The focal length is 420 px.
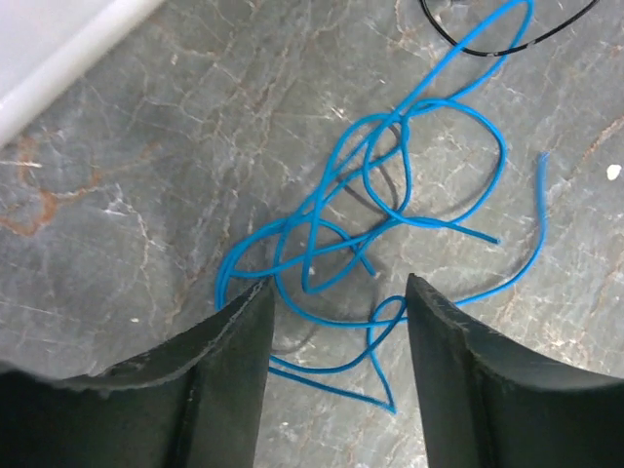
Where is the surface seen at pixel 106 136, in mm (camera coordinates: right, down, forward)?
(-64, -30, 136)

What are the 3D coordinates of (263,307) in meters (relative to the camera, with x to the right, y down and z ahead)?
(-0.013, 0.020, 0.117)

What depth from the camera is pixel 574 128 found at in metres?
0.162

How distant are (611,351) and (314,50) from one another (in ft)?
0.635

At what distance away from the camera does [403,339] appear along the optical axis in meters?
0.104

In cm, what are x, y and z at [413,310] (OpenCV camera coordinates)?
(2.7, 2.0, 10.8)

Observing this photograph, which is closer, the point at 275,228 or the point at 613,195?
the point at 275,228

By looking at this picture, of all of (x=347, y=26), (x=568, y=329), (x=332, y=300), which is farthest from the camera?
(x=568, y=329)

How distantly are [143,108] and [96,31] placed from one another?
0.039 metres

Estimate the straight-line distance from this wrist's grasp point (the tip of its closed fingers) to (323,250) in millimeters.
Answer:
16

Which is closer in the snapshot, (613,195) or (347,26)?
(347,26)

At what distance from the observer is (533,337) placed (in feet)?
0.593

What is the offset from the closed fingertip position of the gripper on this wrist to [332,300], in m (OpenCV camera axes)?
(-0.002, 0.006, 0.011)

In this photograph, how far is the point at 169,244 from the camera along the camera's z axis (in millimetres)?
146

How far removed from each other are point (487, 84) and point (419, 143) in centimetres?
3.4

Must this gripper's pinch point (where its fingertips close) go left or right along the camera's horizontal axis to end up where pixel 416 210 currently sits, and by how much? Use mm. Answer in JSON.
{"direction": "right", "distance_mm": 30}

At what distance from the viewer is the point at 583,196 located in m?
0.170

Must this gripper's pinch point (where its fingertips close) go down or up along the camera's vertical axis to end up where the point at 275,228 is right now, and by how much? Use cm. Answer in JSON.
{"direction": "up", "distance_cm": 2.2}

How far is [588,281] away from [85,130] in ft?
0.679

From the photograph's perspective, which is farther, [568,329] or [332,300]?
[568,329]

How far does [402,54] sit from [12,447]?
0.484 feet

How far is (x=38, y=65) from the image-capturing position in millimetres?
96

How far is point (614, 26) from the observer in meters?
0.156

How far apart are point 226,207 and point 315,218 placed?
1.22 inches

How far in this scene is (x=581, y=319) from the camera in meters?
0.184

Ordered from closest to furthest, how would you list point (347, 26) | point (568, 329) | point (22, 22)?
point (22, 22)
point (347, 26)
point (568, 329)

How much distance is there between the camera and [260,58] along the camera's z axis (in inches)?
5.43
